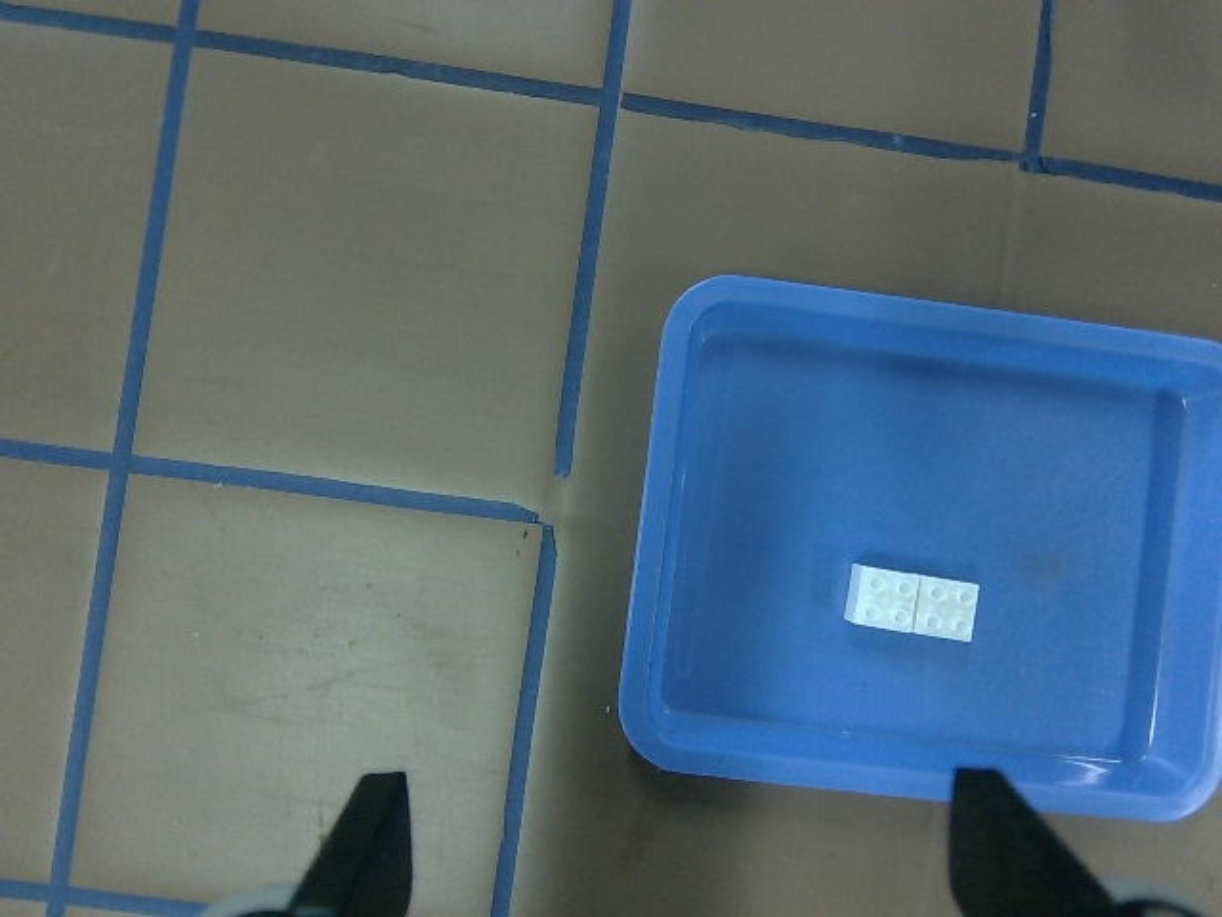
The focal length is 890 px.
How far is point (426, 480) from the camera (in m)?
0.481
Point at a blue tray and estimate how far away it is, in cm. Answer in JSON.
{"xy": [1028, 457], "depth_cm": 49.9}
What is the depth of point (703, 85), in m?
0.481
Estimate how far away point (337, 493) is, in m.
0.477
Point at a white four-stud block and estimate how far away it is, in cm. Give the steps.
Pixel: (892, 600)
Opposite edges: (848, 592), (974, 613)
Size in pixels = √((974 - 848)² + (613 - 592)²) = 128 px
Real size ≈ 6.8 cm
Depth = focal length · real size / size in pixels = 890 · 6.8 / 128 = 47.3 cm
